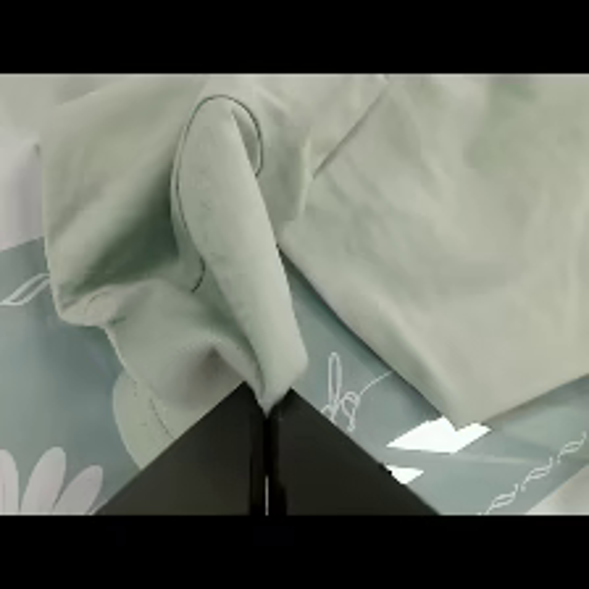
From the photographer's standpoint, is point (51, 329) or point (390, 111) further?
point (390, 111)

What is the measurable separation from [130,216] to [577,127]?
0.289m

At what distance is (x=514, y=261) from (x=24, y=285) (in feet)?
0.898

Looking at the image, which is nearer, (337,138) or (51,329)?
(51,329)

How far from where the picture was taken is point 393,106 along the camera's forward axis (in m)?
0.347

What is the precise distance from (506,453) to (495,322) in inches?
3.43

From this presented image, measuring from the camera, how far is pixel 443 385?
36.0 centimetres

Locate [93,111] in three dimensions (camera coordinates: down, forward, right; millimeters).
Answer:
(-81, 266, -76)

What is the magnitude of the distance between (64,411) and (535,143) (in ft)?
1.015

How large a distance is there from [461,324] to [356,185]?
103 mm

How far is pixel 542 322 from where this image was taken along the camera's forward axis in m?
0.386

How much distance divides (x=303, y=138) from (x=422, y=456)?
19.1 centimetres

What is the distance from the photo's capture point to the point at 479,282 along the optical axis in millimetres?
370

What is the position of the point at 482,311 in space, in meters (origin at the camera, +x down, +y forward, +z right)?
(0.004, 0.372, 0.122)

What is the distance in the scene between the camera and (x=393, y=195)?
0.347 meters

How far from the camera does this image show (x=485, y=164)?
374 mm

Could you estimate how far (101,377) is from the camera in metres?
0.278

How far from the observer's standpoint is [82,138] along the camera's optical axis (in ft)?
0.864

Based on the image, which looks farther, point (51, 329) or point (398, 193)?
point (398, 193)

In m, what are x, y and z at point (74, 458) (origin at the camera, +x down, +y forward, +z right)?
(0.067, 0.273, -0.086)

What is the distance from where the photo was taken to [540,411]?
40.8 cm
